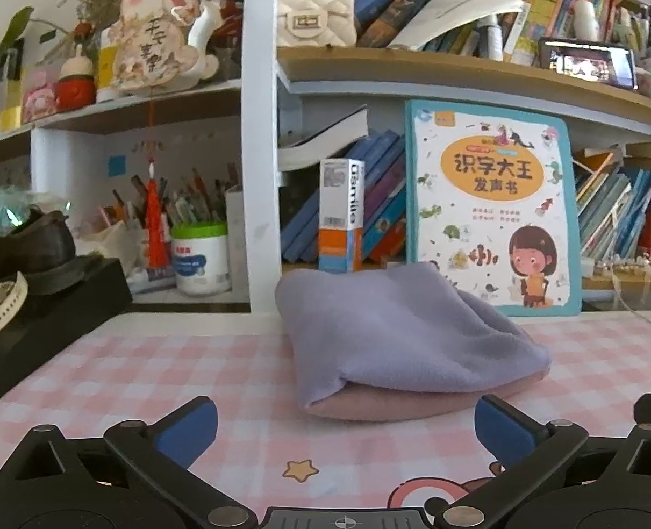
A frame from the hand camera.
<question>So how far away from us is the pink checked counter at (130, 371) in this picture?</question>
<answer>33.0 cm.</answer>
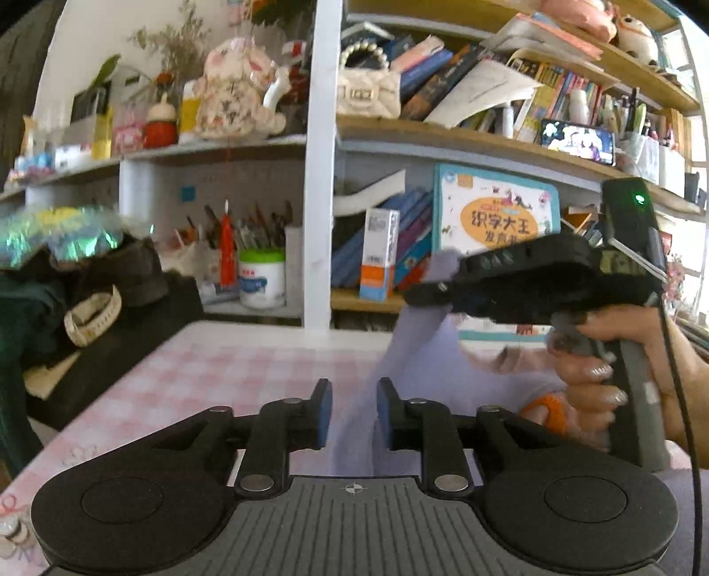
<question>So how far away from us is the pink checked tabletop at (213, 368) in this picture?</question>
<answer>36.8 cm.</answer>
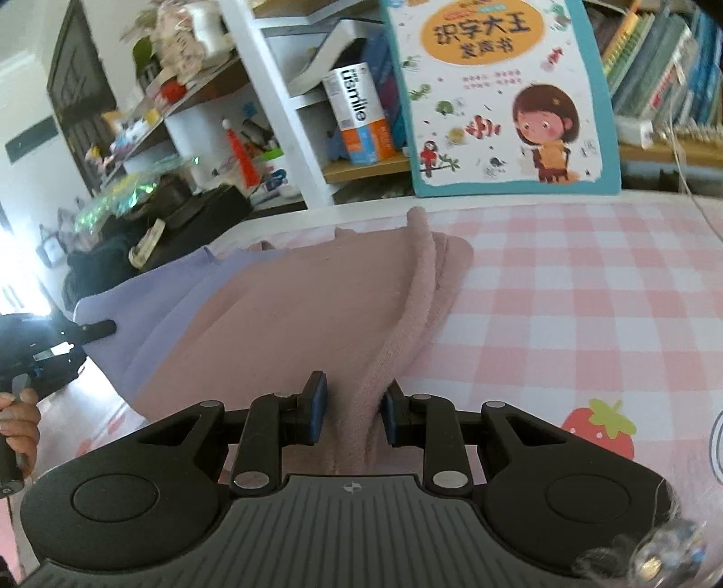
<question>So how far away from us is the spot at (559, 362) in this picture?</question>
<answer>14.4 cm.</answer>
